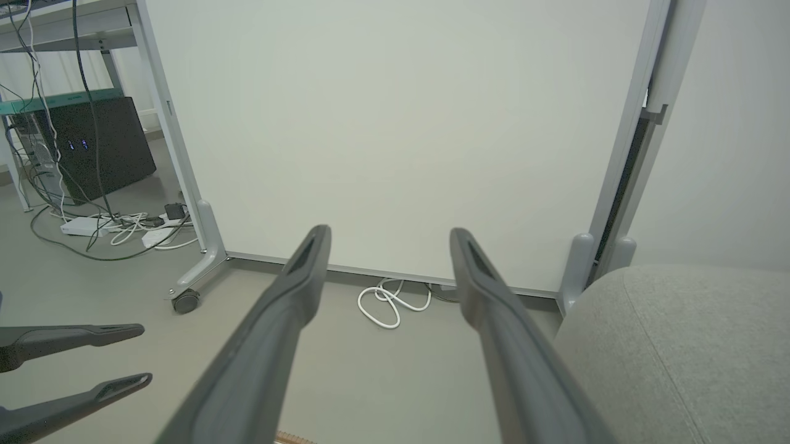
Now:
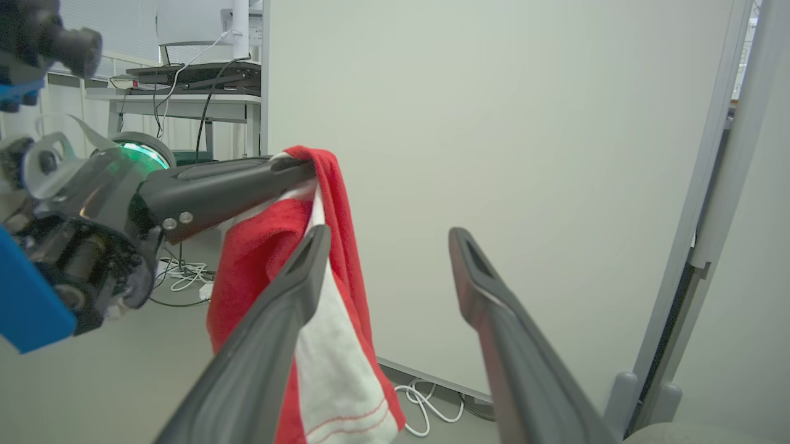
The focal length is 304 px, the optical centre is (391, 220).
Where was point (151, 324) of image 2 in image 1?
[95, 282]
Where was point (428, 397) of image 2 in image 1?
[396, 293]
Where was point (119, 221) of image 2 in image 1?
out of view
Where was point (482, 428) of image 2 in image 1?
[449, 311]
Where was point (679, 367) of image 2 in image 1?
[633, 220]
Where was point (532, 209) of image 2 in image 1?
[477, 72]
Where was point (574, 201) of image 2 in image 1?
[522, 53]
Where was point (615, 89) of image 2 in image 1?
out of view
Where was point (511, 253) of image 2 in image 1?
[459, 129]
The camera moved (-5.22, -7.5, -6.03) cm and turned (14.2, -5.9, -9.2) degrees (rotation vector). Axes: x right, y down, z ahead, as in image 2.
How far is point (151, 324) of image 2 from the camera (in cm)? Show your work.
Match in image 1: (95, 282)
Lens distortion: too large to triangulate
Depth ≈ 100.7 cm
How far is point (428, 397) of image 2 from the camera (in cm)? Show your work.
Match in image 1: (396, 293)
Lens distortion: small
Corrected for the turn = (396, 293) rotated by (-14.2, 5.9, 9.2) degrees = (410, 383)
Parallax in x = 410 − 428 = -18 px
Pixels from centre = 410 − 391 = 19 px
Depth = (focal length × move right − pixels from centre × move ahead) ÷ parallax = (304 × (-5.22) − 19 × (-6.03)) ÷ (-18) = (-1586.88 − (-114.57)) ÷ (-18) = -1472.31 ÷ (-18) = 81.8 cm
